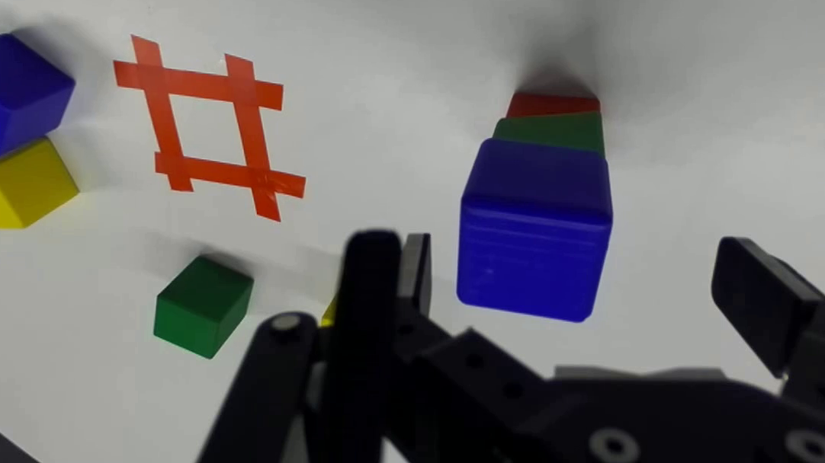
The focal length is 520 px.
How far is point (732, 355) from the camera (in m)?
0.38
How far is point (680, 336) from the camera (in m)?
0.38
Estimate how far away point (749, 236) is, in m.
0.33
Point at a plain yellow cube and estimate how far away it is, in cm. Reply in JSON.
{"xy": [30, 183], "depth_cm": 37.7}
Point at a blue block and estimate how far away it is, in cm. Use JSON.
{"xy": [535, 209], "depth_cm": 17.0}
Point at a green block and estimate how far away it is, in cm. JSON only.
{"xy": [203, 301], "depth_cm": 39.9}
